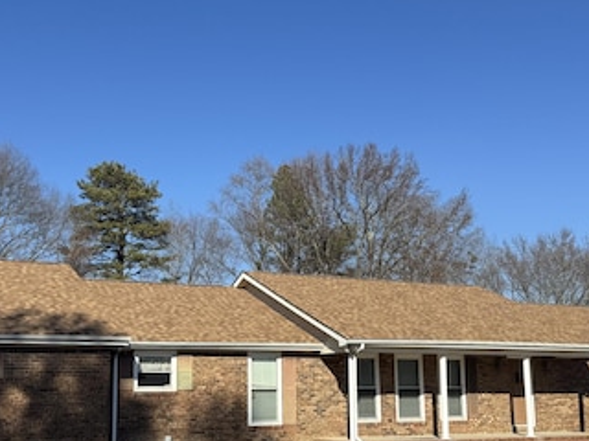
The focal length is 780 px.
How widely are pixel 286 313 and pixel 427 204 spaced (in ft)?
60.5

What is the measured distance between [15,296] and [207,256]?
24.5 meters

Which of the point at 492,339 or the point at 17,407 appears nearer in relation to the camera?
the point at 17,407

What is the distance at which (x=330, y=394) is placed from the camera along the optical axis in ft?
58.0

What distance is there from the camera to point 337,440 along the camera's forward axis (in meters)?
16.7

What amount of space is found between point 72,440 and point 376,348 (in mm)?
6783

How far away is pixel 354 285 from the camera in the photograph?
21.8 metres

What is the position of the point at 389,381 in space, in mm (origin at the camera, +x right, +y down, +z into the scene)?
(2270, 3864, 18552)

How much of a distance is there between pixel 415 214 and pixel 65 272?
68.0ft

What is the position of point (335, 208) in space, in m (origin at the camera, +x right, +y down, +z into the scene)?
(1.90, -0.51, 36.40)

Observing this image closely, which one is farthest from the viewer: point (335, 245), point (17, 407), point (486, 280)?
point (486, 280)

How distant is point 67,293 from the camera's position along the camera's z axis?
1706 centimetres

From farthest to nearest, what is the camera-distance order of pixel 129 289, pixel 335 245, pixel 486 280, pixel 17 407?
1. pixel 486 280
2. pixel 335 245
3. pixel 129 289
4. pixel 17 407

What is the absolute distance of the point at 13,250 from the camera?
3495 centimetres

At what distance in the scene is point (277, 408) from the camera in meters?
17.0

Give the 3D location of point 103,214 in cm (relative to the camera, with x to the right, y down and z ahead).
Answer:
(-942, -29, 3869)

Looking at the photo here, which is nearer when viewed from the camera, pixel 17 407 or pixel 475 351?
pixel 17 407

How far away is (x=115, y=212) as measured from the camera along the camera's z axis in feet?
127

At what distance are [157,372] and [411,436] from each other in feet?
20.7

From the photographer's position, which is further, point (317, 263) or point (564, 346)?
point (317, 263)

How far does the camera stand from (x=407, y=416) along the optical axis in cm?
1853

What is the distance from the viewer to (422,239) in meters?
36.1

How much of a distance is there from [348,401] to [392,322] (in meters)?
2.26
